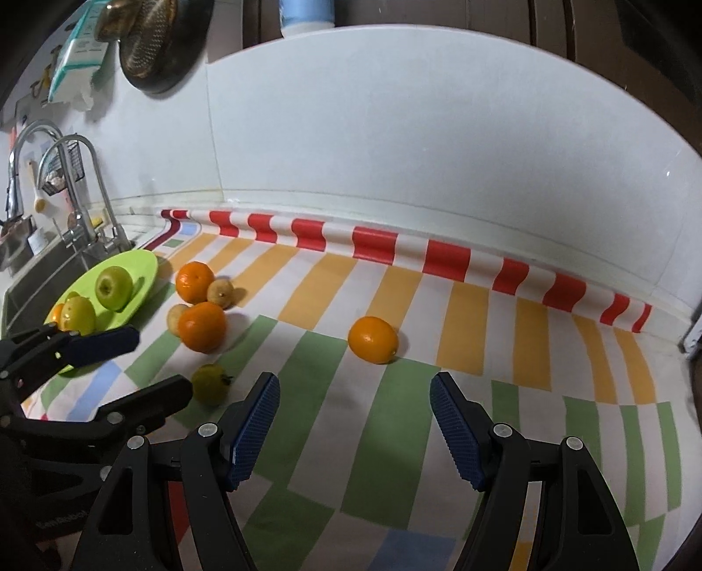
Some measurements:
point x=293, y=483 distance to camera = 12.5cm
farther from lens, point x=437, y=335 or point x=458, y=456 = point x=437, y=335
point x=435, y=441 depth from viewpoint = 14.5cm
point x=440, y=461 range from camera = 13.5cm
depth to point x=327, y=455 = 14.0cm
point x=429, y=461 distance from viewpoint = 13.6cm
